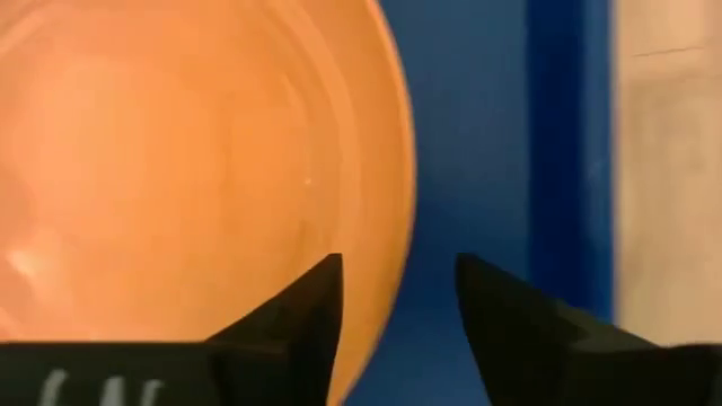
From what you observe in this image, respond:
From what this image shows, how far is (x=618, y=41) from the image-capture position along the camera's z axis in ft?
0.46

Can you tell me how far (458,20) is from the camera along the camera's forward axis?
14.6 cm

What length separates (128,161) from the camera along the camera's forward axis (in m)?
0.16

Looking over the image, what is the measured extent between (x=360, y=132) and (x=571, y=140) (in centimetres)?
7.3

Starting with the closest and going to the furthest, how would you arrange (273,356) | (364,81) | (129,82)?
(273,356) → (364,81) → (129,82)

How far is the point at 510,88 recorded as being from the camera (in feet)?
0.47

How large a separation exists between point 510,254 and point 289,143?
0.10 metres

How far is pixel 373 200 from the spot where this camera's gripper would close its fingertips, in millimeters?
29

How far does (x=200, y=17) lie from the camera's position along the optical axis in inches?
5.99

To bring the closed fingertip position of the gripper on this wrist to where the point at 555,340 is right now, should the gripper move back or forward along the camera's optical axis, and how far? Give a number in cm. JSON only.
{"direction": "back", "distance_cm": 5.0}

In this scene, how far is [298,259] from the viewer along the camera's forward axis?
0.466 feet

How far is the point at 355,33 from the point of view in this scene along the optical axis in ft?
0.42

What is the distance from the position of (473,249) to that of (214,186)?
10.7 cm

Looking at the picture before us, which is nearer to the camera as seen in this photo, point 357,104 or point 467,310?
point 467,310

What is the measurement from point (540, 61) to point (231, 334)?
0.459 ft

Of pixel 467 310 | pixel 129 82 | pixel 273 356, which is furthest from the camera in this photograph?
pixel 129 82

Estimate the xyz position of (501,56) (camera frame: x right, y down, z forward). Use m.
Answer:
(0.055, -0.059, 0.144)

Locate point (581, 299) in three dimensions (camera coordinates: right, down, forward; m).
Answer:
(0.074, 0.032, 0.123)

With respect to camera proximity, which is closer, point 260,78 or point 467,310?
point 467,310

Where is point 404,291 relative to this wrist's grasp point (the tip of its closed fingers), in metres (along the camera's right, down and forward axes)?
(0.006, 0.016, 0.037)

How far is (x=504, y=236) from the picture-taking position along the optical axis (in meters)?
0.14

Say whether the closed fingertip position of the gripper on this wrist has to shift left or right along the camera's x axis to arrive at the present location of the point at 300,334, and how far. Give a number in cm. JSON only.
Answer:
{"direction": "left", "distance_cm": 2.1}

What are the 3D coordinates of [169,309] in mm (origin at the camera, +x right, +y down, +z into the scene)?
(-79, 43, 150)

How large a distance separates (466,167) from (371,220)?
0.05 metres

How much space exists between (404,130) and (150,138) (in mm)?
109

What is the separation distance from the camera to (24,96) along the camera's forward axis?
0.16 meters

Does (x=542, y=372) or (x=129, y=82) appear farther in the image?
(x=129, y=82)
